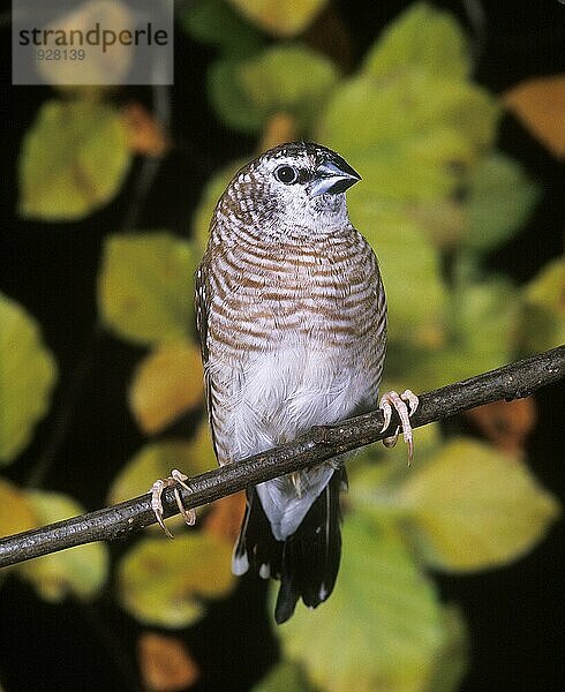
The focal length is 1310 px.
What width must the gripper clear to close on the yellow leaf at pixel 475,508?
34 mm

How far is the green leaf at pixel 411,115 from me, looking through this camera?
331 mm

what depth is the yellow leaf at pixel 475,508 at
353 mm

